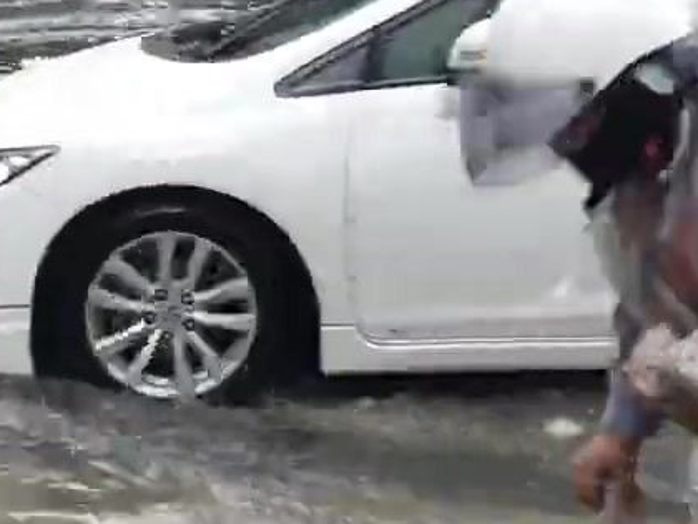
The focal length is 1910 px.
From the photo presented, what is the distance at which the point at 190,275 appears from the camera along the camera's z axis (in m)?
5.58

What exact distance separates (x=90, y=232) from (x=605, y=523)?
2.75 m

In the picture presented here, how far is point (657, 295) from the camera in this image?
2806 millimetres

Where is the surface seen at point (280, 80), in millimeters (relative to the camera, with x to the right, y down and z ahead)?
(-201, -528, 5569)

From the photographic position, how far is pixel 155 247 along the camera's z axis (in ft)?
18.2

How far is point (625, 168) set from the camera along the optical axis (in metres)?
2.64

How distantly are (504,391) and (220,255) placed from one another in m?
1.04

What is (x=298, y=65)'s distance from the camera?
18.3 ft

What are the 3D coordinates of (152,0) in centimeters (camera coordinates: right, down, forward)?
(-222, -295, 2145)

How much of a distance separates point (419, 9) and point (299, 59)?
374 mm

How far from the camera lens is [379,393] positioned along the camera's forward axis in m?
5.92

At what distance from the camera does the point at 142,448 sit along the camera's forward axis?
5348mm

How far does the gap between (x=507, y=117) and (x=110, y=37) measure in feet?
47.2

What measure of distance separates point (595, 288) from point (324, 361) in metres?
0.81

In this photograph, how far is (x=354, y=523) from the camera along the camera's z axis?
4.93m

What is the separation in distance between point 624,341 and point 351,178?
2553mm

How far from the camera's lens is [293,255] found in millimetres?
5556

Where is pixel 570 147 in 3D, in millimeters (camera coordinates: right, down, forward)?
(299, -156, 2630)
